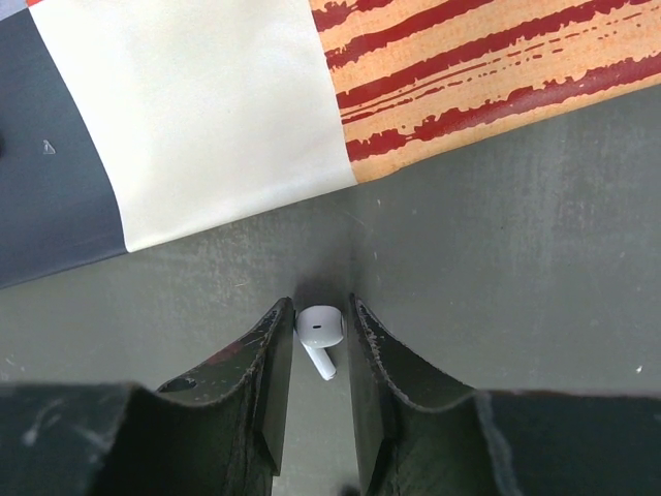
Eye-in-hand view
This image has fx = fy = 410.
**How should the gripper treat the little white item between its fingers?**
Close on it gently and evenly, since it is small, smooth and could slip or get scratched.

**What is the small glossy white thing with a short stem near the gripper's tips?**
It looks like a wireless earbud.

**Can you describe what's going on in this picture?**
Two dark gripper fingers are positioned around a small white earbud over a plain grey surface. Across the top lies a sheet of material with dark navy, cream and red-striped orange sections.

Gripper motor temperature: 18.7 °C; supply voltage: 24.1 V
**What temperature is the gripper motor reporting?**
18.7 °C

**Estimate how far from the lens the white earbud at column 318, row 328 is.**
144 mm

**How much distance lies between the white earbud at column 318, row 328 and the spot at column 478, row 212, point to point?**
68 mm

